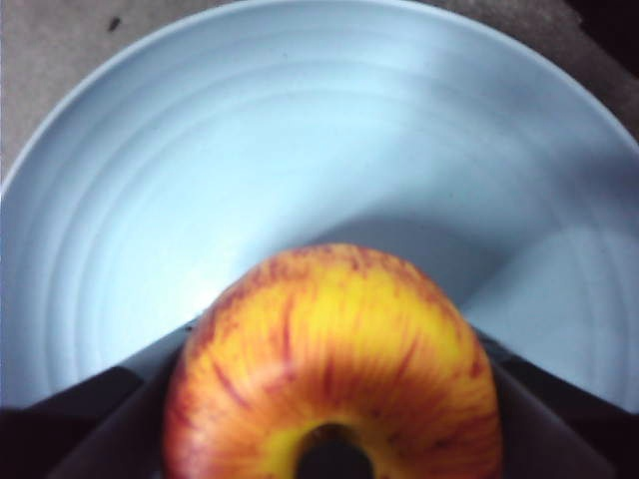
Operator: How far away does the apple near <335, 369> sit from the point where this was shot, in meters?
Robot: 0.071
Operator: Compare the plate near <249, 129> with the spot at <421, 429>: which one is closer to the camera?
Robot: spot at <421, 429>
Operator: Let me know the depth of the spot at <602, 171>. [meters]
Robot: 0.115
